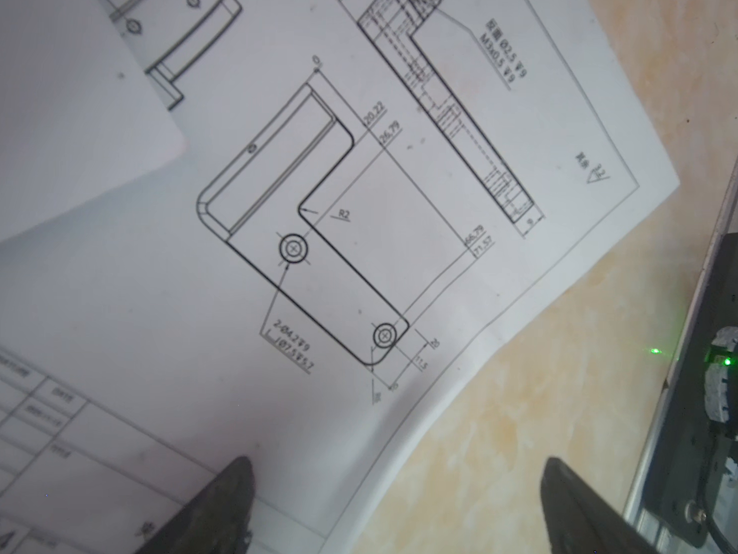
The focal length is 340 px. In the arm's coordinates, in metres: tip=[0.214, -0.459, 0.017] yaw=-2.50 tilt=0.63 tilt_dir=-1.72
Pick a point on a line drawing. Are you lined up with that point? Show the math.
Line drawing: at (167, 39)
Spot straight below the gripper: (372, 455)
Gap right in the image ~ -0.051 m
Gap up in the image ~ 0.104 m
Image right, in the arm's axes = (cos(yaw), sin(yaw)) = (cos(-2.50), sin(-2.50)) = (-0.801, -0.598)
Image up, in the arm's axes = (-sin(yaw), cos(yaw)) = (0.598, -0.801)
Move = gap right * image right + gap up * image up = -0.051 * (-0.801, -0.598) + 0.104 * (0.598, -0.801) = (0.103, -0.053) m
Goal = tip + move = (0.214, -0.459) + (0.103, -0.053) = (0.317, -0.512) m
Distance to move = sqrt(0.103**2 + (-0.053)**2) = 0.116 m
Lined up (within 0.02 m)? 0.116 >= 0.02, so no
